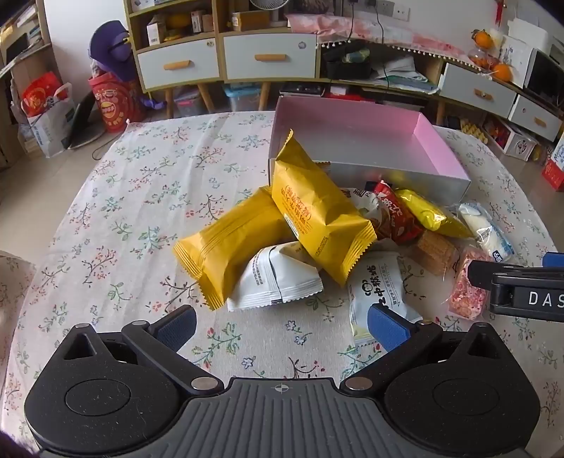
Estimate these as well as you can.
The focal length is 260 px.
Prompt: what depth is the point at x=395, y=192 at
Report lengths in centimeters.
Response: 27.0

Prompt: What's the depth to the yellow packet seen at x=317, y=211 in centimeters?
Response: 17.8

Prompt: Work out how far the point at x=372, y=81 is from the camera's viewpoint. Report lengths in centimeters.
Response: 89.7

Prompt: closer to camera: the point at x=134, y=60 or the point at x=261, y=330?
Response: point at x=261, y=330

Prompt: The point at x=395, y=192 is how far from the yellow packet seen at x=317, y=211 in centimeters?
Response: 14.1

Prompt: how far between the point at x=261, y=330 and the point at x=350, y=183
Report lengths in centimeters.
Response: 18.3

